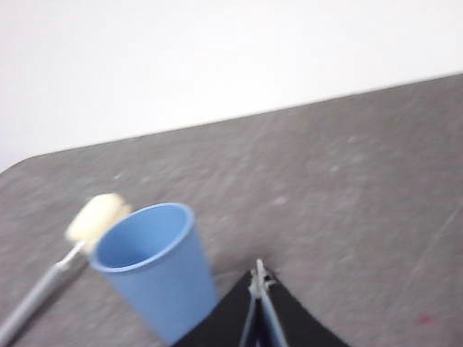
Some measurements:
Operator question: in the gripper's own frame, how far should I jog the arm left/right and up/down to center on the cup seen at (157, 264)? In the gripper frame, pointing the fingers straight at the cup seen at (157, 264) calls for a shift of 7.0 centimeters to the left and 7.2 centimeters down.
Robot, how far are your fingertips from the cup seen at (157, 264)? The separation between the fingertips and the cup seen at (157, 264) measures 16.8 centimeters.
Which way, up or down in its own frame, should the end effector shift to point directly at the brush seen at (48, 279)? To aim directly at the brush seen at (48, 279), the end effector must shift, in its own frame, down.
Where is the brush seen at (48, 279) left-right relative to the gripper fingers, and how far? The horizontal offset in the image from the tool tip to the brush seen at (48, 279) is 23.8 centimeters to the left.
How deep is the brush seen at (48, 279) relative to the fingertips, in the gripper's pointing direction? The forward offset of the brush seen at (48, 279) from the gripper's fingertips along the tool axis is 29.0 centimeters.
